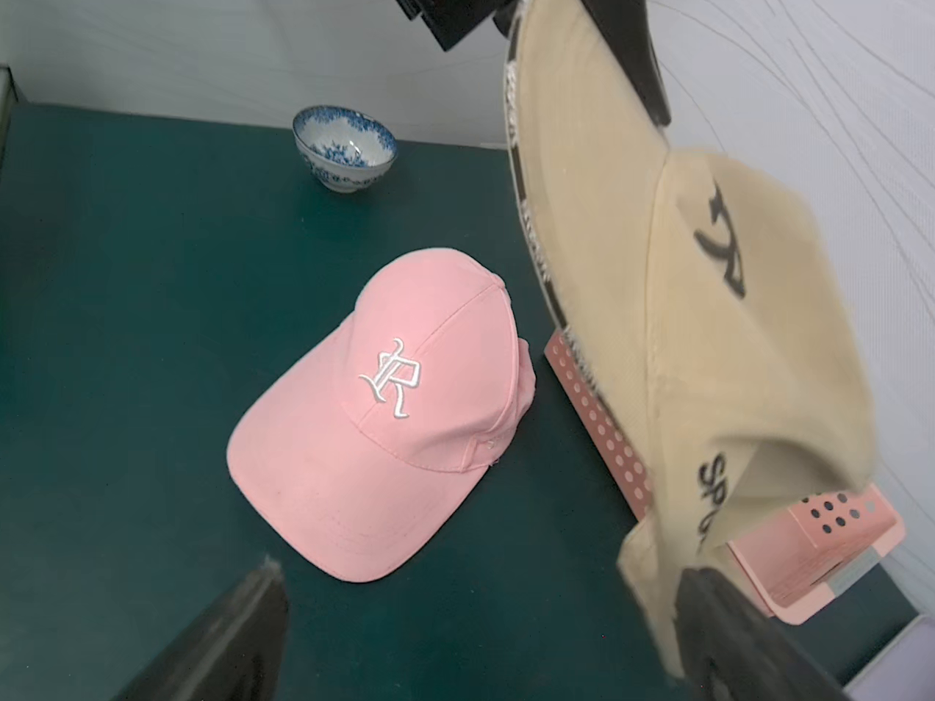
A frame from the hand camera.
Need to know: does aligning with the pink cap seen at column 392, row 405 require a leftward move of the jaws?

yes

